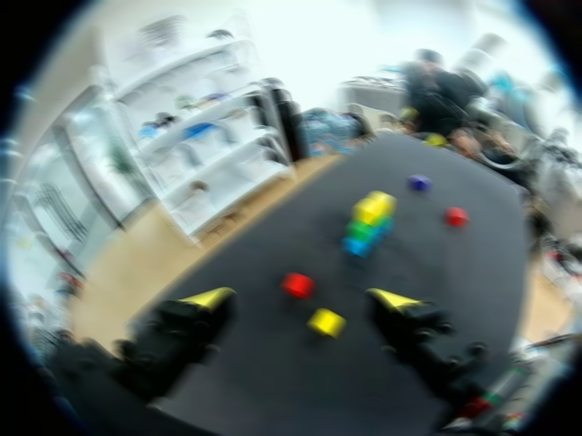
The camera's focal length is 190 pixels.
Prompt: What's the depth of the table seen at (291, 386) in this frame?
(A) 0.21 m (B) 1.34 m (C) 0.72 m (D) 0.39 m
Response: A

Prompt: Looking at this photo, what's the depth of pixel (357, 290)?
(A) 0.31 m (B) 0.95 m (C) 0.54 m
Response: A

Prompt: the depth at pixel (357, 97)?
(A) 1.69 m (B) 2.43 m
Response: B

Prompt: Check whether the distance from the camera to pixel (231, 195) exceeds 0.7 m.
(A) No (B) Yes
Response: B

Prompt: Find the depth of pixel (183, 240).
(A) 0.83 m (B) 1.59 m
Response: B

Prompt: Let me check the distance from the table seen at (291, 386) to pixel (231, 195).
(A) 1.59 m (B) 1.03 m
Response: A

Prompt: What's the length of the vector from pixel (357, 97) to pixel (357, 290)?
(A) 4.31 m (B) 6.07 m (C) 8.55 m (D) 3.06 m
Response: D

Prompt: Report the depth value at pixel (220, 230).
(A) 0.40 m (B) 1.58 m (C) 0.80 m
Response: B

